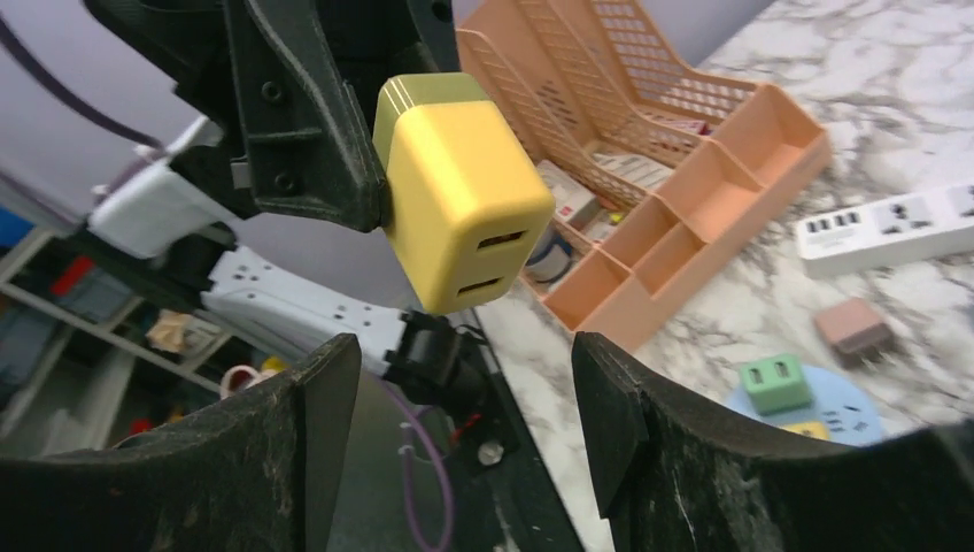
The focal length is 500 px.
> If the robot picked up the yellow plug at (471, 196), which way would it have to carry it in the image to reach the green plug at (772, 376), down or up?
down
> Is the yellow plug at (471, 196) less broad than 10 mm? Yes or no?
no
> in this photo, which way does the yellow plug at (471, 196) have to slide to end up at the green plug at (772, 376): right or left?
right
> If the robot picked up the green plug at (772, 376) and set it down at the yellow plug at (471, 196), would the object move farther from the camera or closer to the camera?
closer
